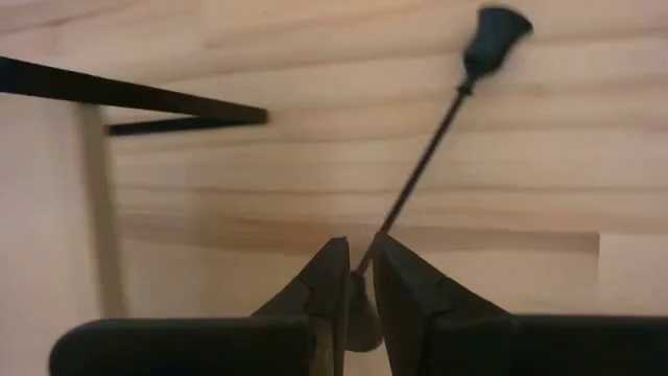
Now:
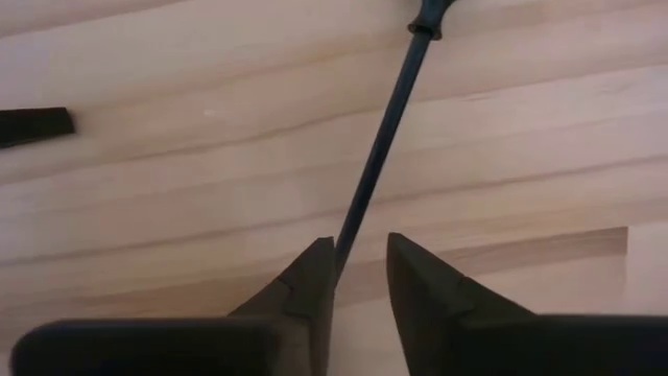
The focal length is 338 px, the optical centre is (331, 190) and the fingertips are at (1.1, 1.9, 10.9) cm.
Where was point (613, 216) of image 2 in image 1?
[590, 223]
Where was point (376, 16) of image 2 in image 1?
[439, 78]
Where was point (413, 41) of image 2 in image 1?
[455, 95]
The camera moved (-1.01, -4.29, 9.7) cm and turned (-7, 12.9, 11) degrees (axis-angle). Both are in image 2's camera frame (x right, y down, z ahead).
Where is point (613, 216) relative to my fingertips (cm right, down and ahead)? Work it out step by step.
Match in image 1: (590, 223)
Lens distortion: small
Without the rotation = (590, 223) rotated by (7, -12.9, -11) degrees = (484, 143)
Disparity in x = 484 − 613 = -129 px
Pixels from centre = 484 − 331 = 153 px
Depth = (focal length × move right − pixels from centre × move ahead) / disparity = (338 × (-1.01) − 153 × 9.7) / (-129) = (-341.38 − 1484.1) / (-129) = -1825.48 / (-129) = 14.2 cm
Right of the camera = (x − centre x) × depth / focal length = (613 − 331) × 14.2 / 338 = 11.8 cm
Down from the camera = (y − centre y) × depth / focal length = (216 − 190) × 14.2 / 338 = 1.1 cm
From the fingertips = (right, down, depth) − fingertips = (11.8, 1.1, 14.2) − (1.1, 1.9, 10.9) = (10.7, -0.8, 3.3) cm
Between the fingers? no
